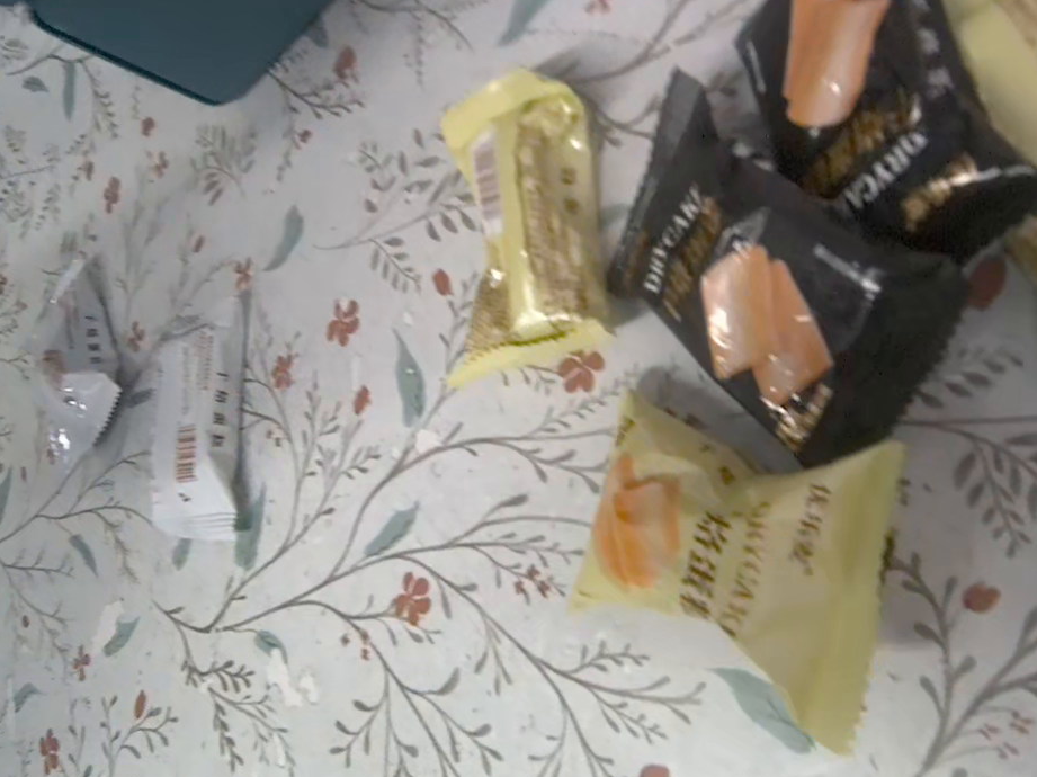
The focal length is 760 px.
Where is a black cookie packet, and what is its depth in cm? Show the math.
Pixel: (890, 142)
Opposite edges: (764, 113), (955, 40)
Apparent size = sqrt((955 - 764)**2 + (113 - 40)**2) = 204 px
Physical size ~ 4.2 cm
Depth = focal length * physical size / apparent size = 760 * 4.2 / 204 = 15.6 cm
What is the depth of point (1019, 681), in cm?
15.1
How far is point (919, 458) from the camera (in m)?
0.166
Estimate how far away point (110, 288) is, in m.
0.368
